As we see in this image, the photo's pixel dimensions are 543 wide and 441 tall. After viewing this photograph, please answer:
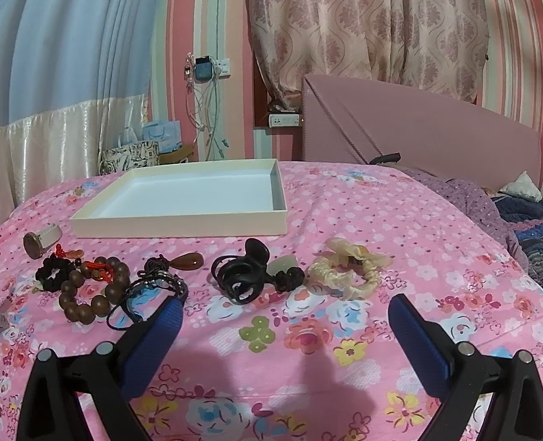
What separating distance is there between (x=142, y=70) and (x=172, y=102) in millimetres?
261

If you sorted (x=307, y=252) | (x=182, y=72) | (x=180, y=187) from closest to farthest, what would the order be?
(x=307, y=252) < (x=180, y=187) < (x=182, y=72)

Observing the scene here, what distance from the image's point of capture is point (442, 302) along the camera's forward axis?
0.189m

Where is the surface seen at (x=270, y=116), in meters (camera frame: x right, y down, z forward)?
(-0.008, -0.496, 1.116)

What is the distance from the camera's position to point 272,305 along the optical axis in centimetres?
20.4

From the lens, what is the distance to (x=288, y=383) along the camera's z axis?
0.458 ft

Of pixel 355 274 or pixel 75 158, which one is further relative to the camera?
pixel 75 158

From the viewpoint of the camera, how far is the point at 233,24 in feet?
3.019

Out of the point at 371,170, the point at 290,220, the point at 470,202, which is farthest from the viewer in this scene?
the point at 470,202

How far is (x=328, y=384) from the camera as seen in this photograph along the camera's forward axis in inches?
5.38

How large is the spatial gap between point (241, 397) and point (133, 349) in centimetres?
10.2

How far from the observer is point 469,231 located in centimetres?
29.5

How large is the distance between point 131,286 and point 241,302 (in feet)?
0.369

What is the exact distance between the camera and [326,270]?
0.208 metres

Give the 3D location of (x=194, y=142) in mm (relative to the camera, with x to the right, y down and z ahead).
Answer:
(-398, -398, 1200)

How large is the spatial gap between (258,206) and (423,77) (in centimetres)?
131.5

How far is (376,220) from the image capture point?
1.087ft

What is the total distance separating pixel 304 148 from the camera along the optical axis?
1085 millimetres

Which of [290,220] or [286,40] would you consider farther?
[286,40]

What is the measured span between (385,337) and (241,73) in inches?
47.71

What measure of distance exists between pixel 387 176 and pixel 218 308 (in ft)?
1.557

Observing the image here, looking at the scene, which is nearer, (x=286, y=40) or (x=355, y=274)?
(x=355, y=274)

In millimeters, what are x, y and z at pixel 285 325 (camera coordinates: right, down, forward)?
(10, 83, 185)
